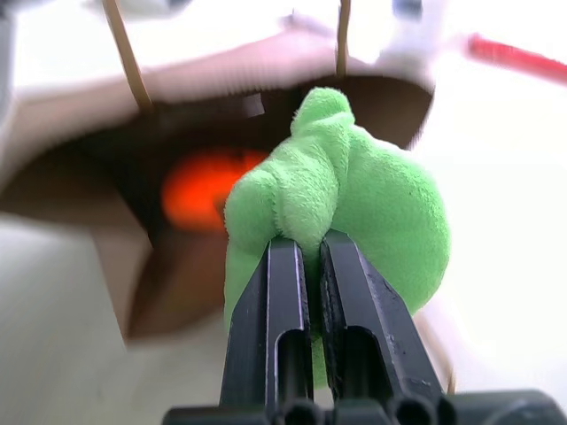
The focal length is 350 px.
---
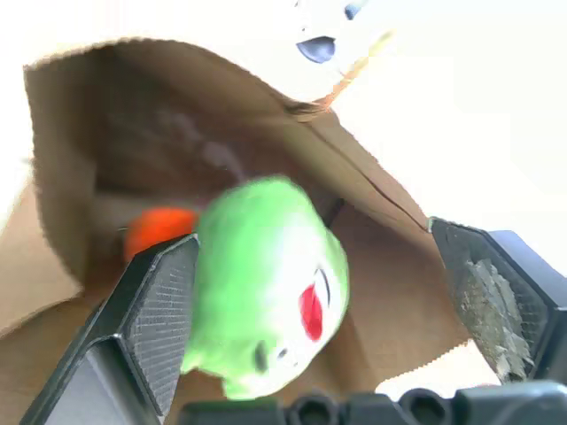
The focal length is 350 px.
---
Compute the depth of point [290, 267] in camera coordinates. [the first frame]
around 3.0 inches
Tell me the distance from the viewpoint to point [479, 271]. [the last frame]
around 3.1 inches
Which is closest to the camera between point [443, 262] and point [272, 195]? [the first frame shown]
point [272, 195]
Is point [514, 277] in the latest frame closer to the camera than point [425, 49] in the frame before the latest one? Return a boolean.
true
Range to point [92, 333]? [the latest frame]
around 2.4 inches
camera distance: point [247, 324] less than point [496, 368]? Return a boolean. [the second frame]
false
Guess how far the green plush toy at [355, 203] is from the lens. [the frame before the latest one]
around 4.2 inches
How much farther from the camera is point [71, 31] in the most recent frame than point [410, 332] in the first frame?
2.3 inches
